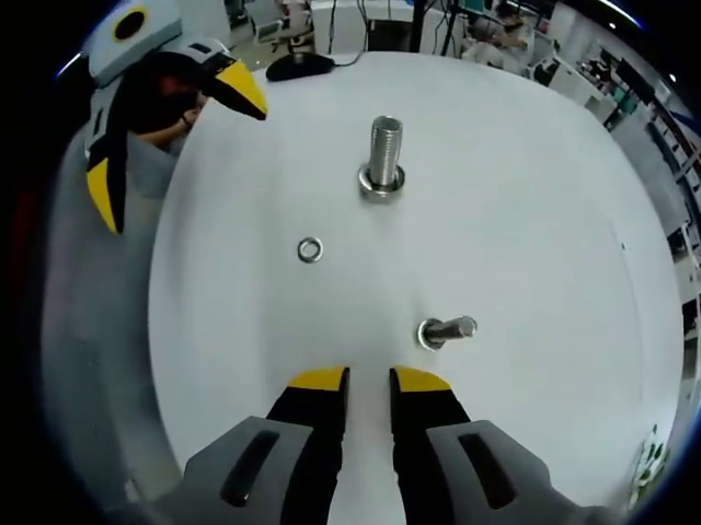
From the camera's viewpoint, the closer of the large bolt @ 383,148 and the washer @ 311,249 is the large bolt.
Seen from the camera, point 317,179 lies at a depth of 18.6 cm.
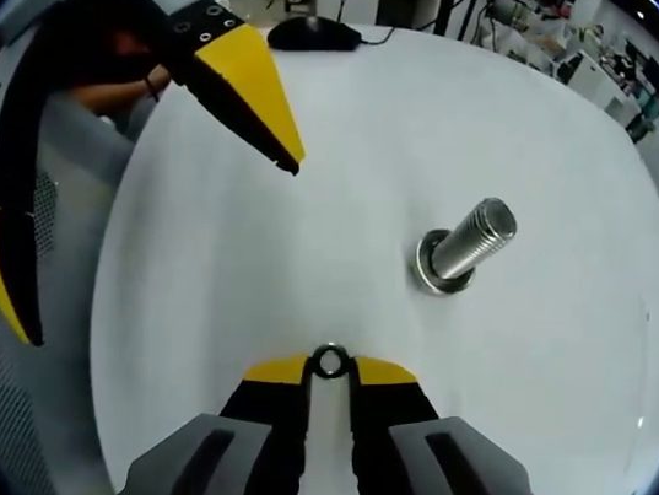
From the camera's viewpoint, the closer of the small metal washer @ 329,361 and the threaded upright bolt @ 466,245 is the threaded upright bolt.
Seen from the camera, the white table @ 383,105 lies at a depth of 19.9 cm.
